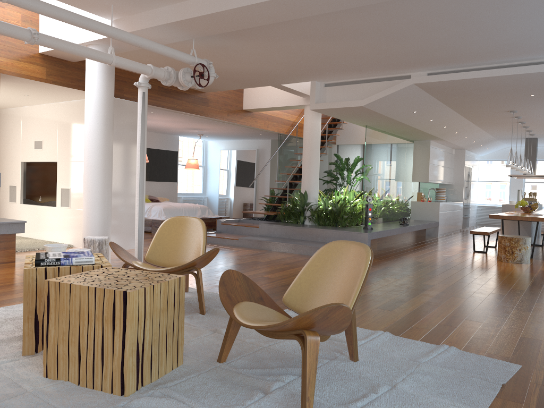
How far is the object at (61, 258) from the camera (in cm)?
299.6
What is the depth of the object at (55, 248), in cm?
319.5
